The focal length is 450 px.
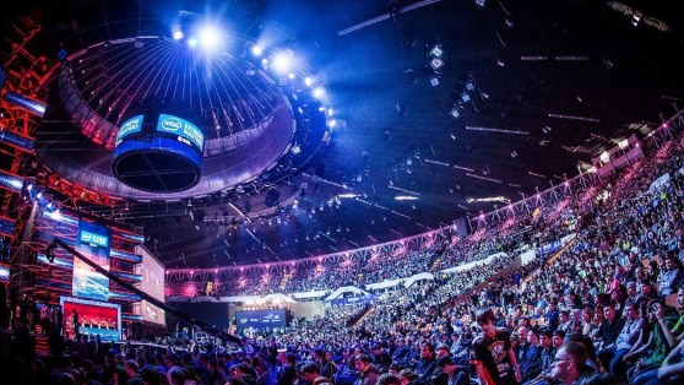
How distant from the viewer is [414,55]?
17.1 metres

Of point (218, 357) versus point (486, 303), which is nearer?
point (218, 357)

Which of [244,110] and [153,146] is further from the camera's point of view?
[244,110]

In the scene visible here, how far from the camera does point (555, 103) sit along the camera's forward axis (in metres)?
21.0

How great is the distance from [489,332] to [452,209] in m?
33.2

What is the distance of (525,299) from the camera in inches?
756

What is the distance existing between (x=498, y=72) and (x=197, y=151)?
13399 mm

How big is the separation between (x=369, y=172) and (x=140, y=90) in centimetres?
1362

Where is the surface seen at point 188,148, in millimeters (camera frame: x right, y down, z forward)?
(-6694, -1887, 19656)

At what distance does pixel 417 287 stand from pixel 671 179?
69.6 ft

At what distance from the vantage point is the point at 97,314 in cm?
2553

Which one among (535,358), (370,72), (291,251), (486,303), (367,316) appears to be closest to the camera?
(535,358)

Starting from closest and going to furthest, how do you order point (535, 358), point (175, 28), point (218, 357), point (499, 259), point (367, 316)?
point (535, 358)
point (218, 357)
point (175, 28)
point (499, 259)
point (367, 316)

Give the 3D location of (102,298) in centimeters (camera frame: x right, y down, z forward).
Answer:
(-1386, 614, 2598)

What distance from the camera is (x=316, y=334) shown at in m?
36.7

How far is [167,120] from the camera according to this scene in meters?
19.2

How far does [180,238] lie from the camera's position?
1666 inches

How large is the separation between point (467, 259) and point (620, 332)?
30.2 metres

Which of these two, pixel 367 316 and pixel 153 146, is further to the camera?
pixel 367 316

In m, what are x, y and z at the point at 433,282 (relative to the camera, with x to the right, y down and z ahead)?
(7.29, 7.20, 35.70)

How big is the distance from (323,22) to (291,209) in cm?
1958

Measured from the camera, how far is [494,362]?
557cm

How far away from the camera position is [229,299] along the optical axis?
51.1 metres
